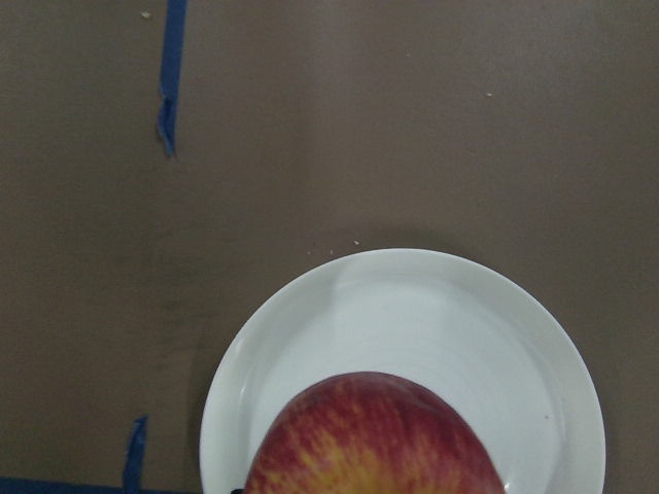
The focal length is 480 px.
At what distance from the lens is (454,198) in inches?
9.53

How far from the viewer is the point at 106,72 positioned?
241 millimetres

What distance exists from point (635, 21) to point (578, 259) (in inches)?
5.15

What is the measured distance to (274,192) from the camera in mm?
240

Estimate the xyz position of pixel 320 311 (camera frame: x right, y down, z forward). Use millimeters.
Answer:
(-4, 29, 228)

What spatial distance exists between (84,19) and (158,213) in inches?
4.21

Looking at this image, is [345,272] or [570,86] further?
[570,86]

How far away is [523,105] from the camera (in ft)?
0.806

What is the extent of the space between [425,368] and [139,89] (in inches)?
7.82

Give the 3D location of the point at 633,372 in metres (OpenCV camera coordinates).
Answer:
(0.152, 0.061, 0.239)

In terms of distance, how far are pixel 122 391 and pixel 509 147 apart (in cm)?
22.8

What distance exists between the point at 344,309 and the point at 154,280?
0.310 ft

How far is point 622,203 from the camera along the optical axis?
0.244 meters

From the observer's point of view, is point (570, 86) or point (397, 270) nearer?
point (397, 270)

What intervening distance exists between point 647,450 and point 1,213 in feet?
1.120

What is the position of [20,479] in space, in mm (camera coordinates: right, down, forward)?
(-150, 111, 230)

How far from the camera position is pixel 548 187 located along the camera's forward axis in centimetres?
24.3

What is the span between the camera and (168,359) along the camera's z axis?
0.770 feet

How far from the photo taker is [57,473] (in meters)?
0.231

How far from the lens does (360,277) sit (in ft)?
0.743
